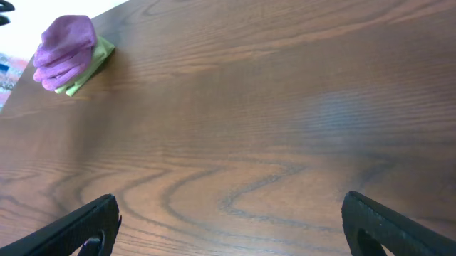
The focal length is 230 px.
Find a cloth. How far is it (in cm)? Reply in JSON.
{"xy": [62, 59], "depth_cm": 52.9}
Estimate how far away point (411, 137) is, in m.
0.226
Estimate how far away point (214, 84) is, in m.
0.376
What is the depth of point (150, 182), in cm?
35.0
